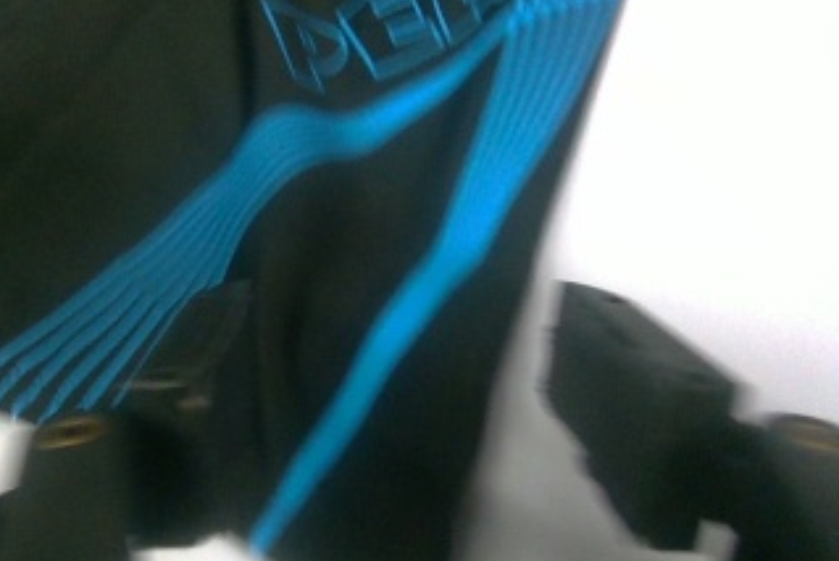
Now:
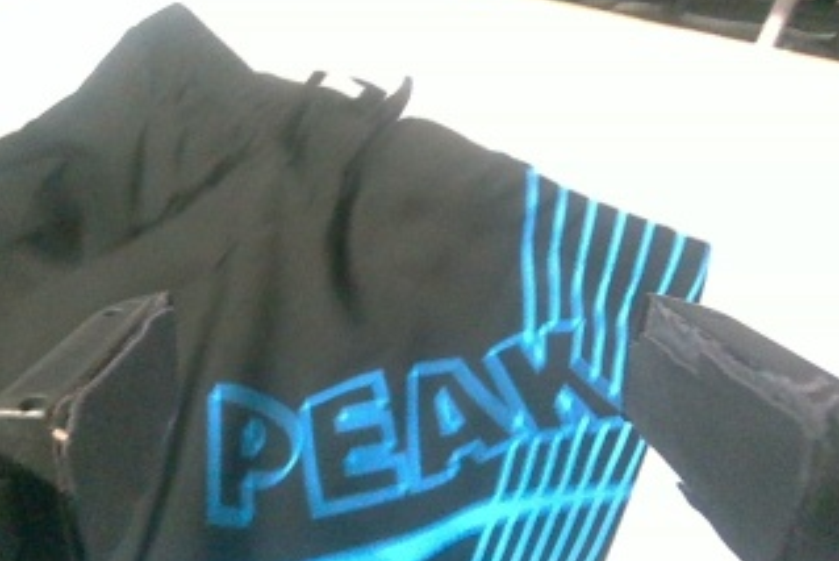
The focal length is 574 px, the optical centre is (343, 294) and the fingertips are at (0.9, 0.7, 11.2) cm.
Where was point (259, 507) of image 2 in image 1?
[327, 86]
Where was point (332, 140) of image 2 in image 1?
out of view
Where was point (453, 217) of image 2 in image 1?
out of view
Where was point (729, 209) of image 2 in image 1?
out of view
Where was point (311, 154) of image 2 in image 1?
out of view
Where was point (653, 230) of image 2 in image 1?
out of view
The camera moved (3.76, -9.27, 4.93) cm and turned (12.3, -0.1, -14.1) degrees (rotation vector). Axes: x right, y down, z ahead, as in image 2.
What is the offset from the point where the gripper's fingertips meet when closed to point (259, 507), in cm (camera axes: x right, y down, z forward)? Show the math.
Match in image 1: (327, 86)
Lens distortion: small
Without the rotation = (327, 86) rotated by (-12.3, 0.1, 14.1) degrees = (363, 218)
Parallax in y = 218 - 507 = -289 px
Pixels from centre = 218 - 294 = -76 px
Depth = (focal length × move down - pixels from centre × move ahead) / parallax = (574 × (-9.27) - (-76) × 4.93) / (-289) = (-5320.98 - (-374.68)) / (-289) = -4946.3 / (-289) = 17.1 cm
Right of the camera = (x - centre x) × depth / focal length = (259 - 343) × 17.1 / 574 = -2.5 cm
Down from the camera = (y - centre y) × depth / focal length = (507 - 294) × 17.1 / 574 = 6.3 cm
From the fingertips = (right, down, depth) - fingertips = (-2.5, 6.3, 17.1) - (0.9, 0.7, 11.2) = (-3.4, 5.6, 5.9) cm
Would closing now pinch that exact spot? no
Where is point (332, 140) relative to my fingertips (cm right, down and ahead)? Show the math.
Match in image 1: out of view, so can't triangulate
Depth ≈ 28.2 cm
Right of the camera = (x - centre x) × depth / focal length = (332 - 343) × 28.2 / 574 = -0.5 cm
Down from the camera = (y - centre y) × depth / focal length = (140 - 294) × 28.2 / 574 = -7.6 cm
From the fingertips = (right, down, depth) - fingertips = (-0.5, -7.6, 28.2) - (0.9, 0.7, 11.2) = (-1.4, -8.3, 17.0) cm
Would closing now pinch that exact spot? no
